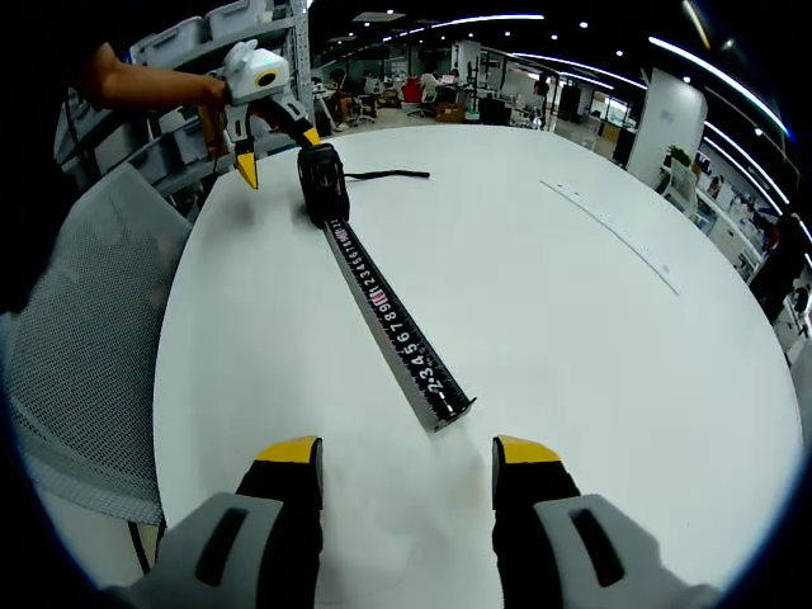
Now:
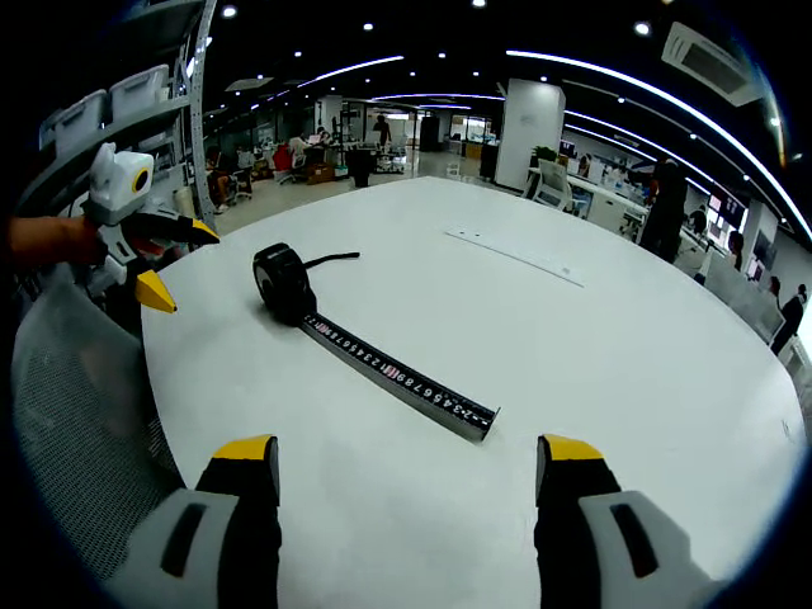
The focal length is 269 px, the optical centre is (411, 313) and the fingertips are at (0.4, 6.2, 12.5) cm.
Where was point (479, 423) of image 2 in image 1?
[443, 407]
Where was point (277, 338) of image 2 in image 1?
[298, 234]
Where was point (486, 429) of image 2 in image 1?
[449, 420]
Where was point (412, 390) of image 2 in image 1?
[388, 327]
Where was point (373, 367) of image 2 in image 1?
[363, 286]
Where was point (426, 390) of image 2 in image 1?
[403, 333]
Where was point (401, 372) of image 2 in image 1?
[388, 301]
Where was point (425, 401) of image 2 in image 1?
[392, 348]
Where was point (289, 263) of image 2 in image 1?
[323, 161]
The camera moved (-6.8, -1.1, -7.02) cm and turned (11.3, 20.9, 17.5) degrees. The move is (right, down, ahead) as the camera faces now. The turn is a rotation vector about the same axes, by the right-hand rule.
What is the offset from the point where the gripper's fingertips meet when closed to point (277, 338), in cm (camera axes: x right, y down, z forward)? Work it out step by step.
Match in image 1: (298, 234)
Lens distortion: small
Without the rotation = (298, 234) rotated by (-11.3, -20.9, -17.5) degrees = (144, 339)
Disparity in x = 144 - 277 = -133 px
Pixels from centre = 144 - 411 = -267 px
Depth = (focal length * move right - pixels from centre * move ahead) / disparity = (269 * (-6.8) - (-267) * (-7.02)) / (-133) = (-1829.2 - 1874.34) / (-133) = -3703.54 / (-133) = 27.8 cm
Right of the camera: about -15.2 cm
Down from the camera: about 2.8 cm
Offset = (right, down, depth) - fingertips = (-15.2, 2.8, 27.8) - (0.4, 6.2, 12.5) = (-15.6, -3.4, 15.3) cm
Between the fingers? no
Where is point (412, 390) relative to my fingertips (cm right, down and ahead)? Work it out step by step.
Match in image 1: (388, 327)
Lens distortion: small
Without the rotation = (388, 327) rotated by (-11.3, -20.9, -17.5) degrees = (295, 409)
Disparity in x = 295 - 412 = -117 px
Pixels from centre = 295 - 411 = -116 px
Depth = (focal length * move right - pixels from centre * move ahead) / disparity = (269 * (-6.8) - (-116) * (-7.02)) / (-117) = (-1829.2 - 814.32) / (-117) = -2643.52 / (-117) = 22.6 cm
Right of the camera: about 0.2 cm
Down from the camera: about 6.7 cm
Offset = (right, down, depth) - fingertips = (0.2, 6.7, 22.6) - (0.4, 6.2, 12.5) = (-0.2, 0.5, 10.1) cm
Between the fingers? no
